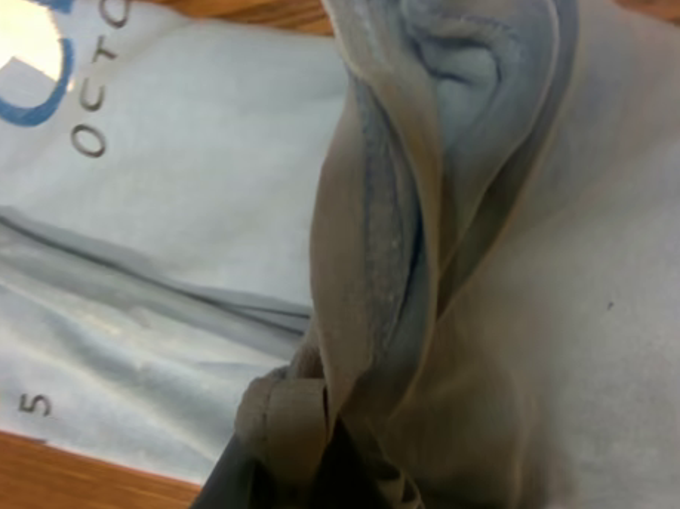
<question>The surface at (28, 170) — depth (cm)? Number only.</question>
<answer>20.3</answer>
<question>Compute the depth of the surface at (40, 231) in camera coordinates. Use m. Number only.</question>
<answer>0.206</answer>
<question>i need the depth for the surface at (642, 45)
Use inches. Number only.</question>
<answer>5.7</answer>
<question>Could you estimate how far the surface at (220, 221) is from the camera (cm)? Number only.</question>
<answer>18.8</answer>
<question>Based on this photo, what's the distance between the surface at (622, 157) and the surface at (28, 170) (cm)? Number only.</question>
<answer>22.9</answer>
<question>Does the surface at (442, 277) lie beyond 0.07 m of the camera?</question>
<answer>yes</answer>
